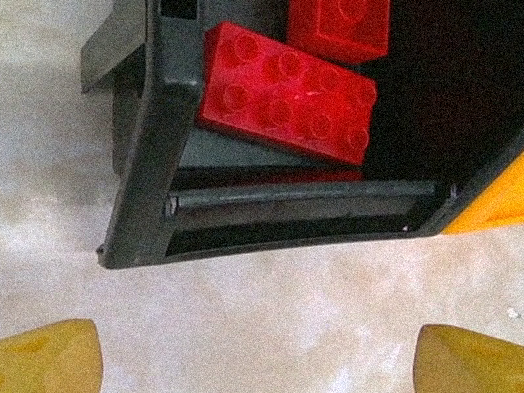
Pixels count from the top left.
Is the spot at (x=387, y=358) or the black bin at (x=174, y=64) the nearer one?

black bin at (x=174, y=64)

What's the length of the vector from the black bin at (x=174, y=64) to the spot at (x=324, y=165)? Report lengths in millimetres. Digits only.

108

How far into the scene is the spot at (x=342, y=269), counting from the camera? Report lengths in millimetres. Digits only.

209

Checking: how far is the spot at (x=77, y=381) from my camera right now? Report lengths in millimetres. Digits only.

85

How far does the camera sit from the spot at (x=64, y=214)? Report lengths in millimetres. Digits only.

156

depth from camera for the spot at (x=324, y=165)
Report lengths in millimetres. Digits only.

191

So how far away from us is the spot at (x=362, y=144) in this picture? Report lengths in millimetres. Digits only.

181

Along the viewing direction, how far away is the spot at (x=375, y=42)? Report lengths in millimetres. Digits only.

182

